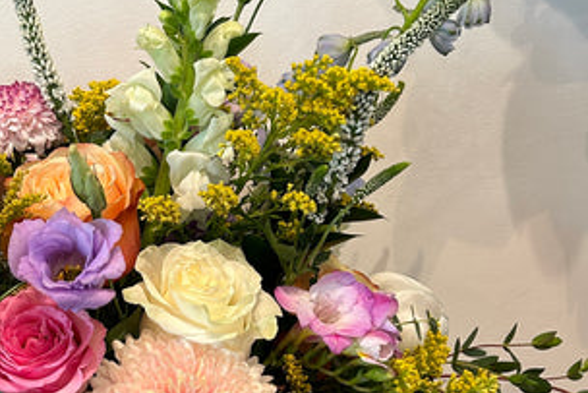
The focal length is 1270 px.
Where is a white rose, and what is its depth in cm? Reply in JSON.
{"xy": [204, 295], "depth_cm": 68.0}
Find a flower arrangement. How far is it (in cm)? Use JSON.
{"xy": [109, 335], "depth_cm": 73.6}
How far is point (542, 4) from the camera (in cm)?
97.1
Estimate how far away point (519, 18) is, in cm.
97.3
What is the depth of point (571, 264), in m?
1.02
